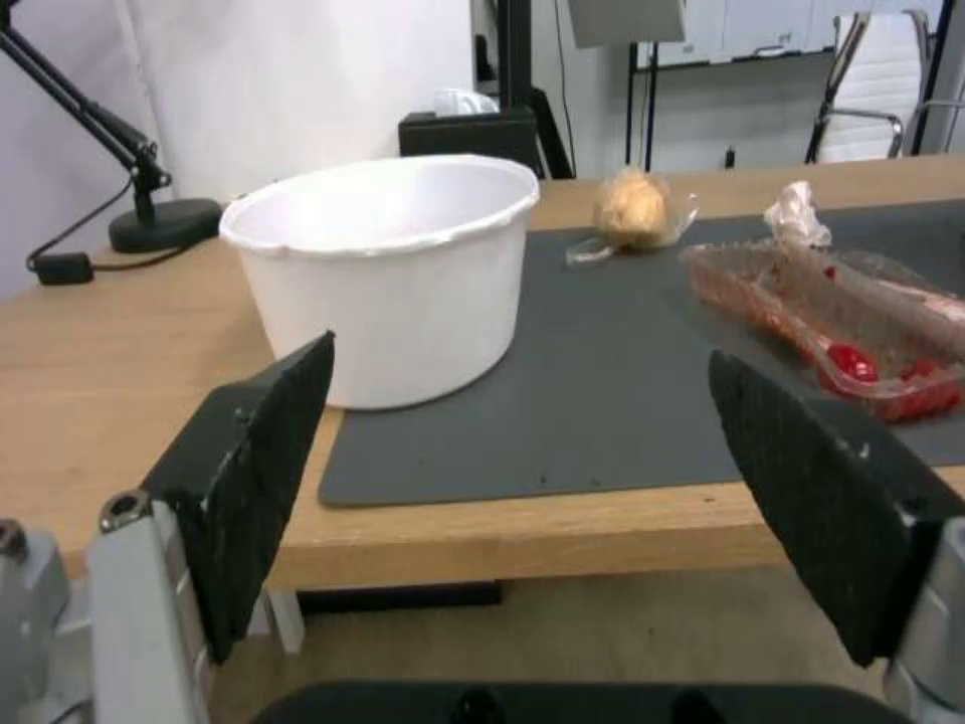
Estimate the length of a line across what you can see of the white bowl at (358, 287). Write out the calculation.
Actual span ≈ 17.5 cm
Edges: (257, 304), (521, 261)
Apparent span = √((521 − 257)² + (304 − 261)²) = 267 px
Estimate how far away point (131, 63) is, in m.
0.755
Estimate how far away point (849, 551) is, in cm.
8.0
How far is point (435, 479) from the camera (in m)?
0.275
